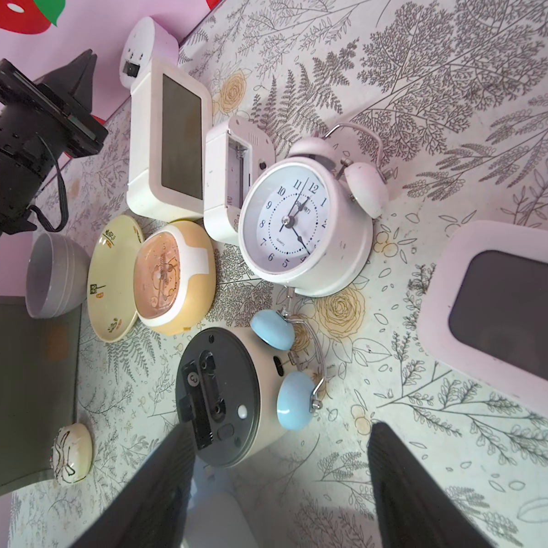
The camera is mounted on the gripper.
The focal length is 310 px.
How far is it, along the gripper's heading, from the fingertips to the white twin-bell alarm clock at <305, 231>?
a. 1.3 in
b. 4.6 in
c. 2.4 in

b

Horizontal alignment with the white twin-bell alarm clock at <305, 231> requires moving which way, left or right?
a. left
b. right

b

